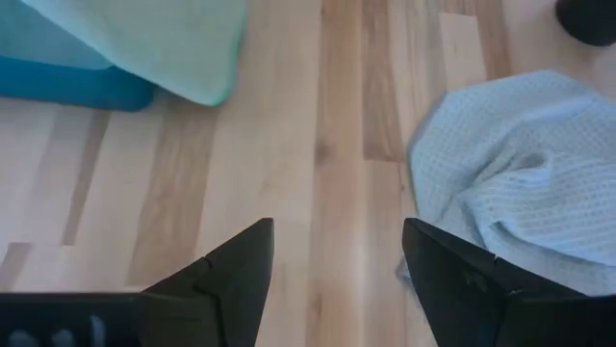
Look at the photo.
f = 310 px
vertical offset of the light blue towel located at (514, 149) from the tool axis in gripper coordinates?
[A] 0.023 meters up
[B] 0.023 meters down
[B] 0.023 meters down
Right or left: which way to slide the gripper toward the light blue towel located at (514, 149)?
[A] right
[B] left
[A] right
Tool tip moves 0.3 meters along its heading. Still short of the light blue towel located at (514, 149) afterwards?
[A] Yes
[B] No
[B] No
